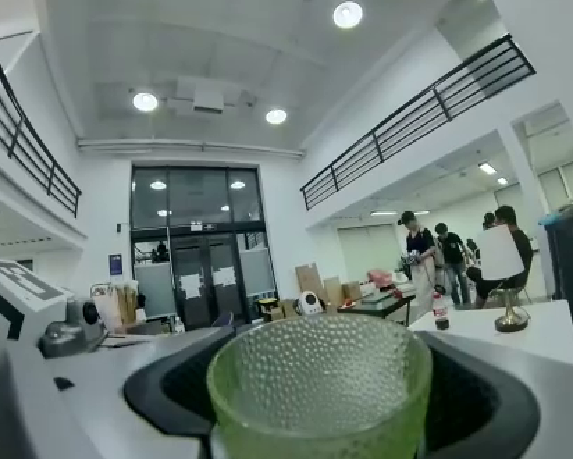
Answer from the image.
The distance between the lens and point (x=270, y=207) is 233.5 inches.
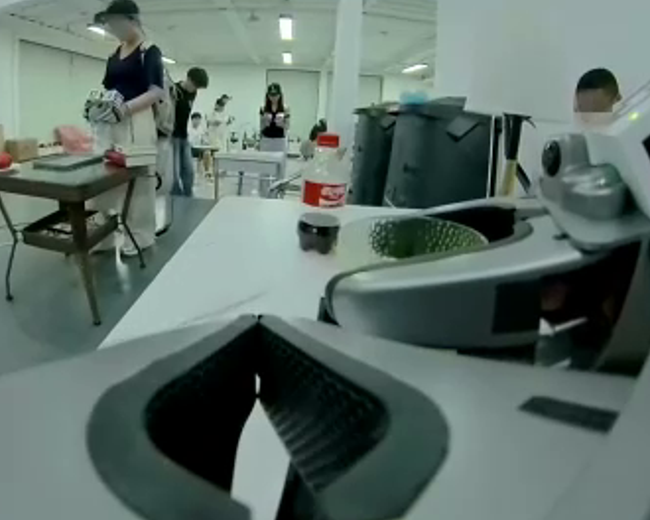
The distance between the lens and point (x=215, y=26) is 131.1 inches.
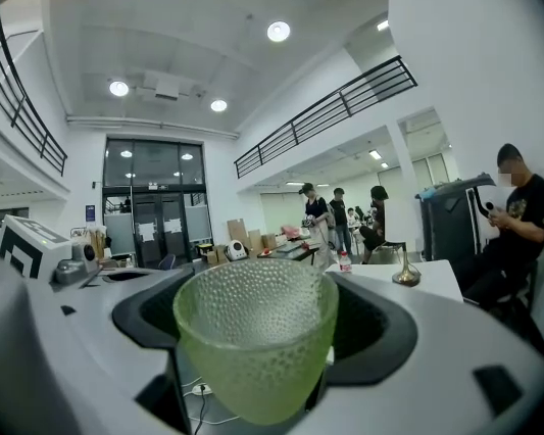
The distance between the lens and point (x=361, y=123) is 95.6 inches.
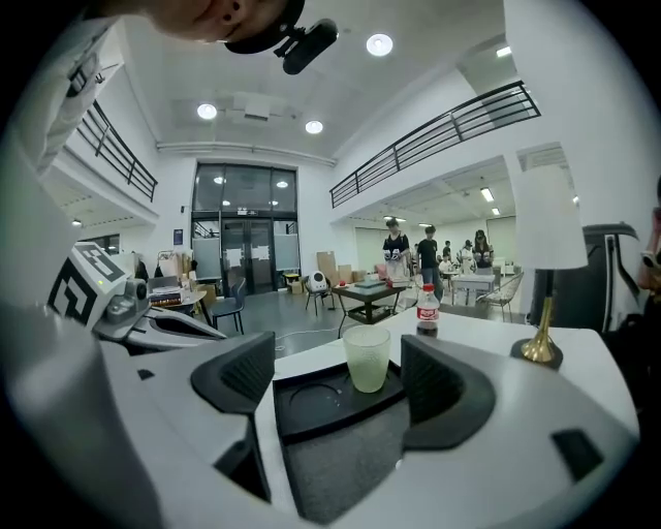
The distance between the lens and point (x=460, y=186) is 104.8 inches.
